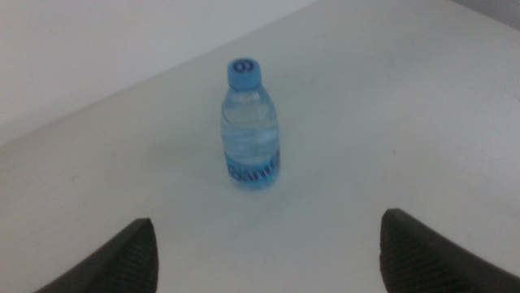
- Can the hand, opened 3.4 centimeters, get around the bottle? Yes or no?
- No
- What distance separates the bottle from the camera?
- Approx. 33.6 centimeters
